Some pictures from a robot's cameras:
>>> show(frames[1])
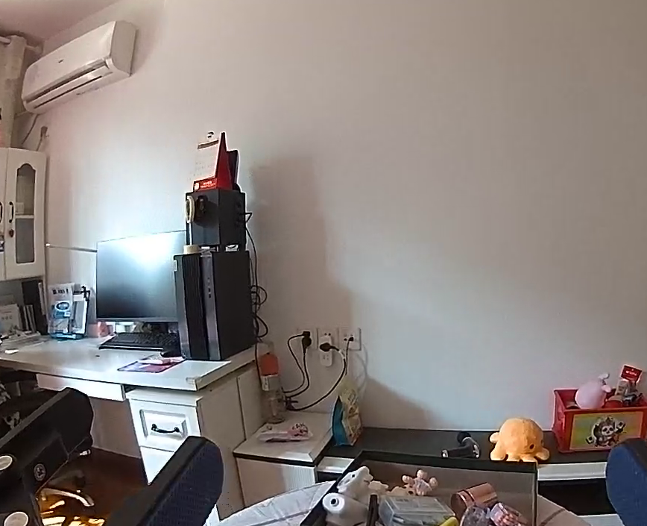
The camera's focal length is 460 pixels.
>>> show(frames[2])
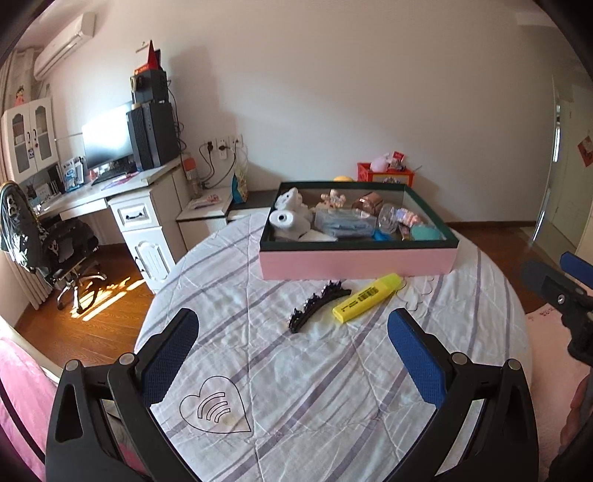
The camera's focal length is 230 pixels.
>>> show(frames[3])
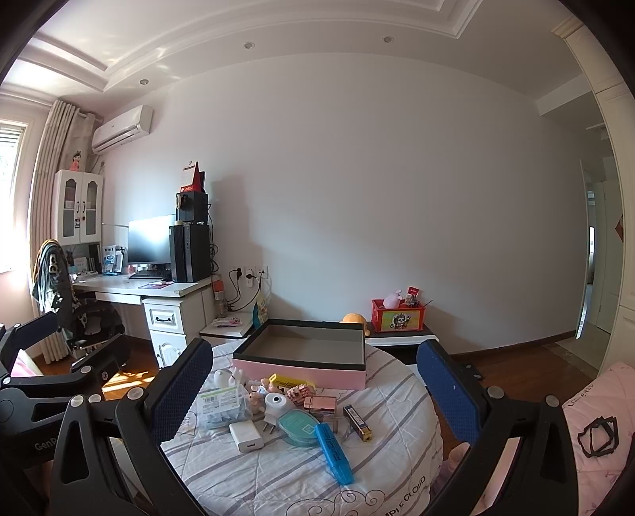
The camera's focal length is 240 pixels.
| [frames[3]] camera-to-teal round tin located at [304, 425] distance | 0.32 m |
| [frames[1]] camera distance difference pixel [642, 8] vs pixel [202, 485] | 1.26 m |
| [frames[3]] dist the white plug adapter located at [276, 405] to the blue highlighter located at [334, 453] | 0.13 m |
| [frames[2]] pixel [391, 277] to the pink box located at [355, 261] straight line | 0.05 m |
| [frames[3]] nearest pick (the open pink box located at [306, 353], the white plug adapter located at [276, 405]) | the white plug adapter |
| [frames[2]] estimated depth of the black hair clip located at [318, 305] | 0.26 m |
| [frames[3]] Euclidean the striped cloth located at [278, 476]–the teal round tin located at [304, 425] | 0.10 m |
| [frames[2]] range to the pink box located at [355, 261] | 0.29 m |
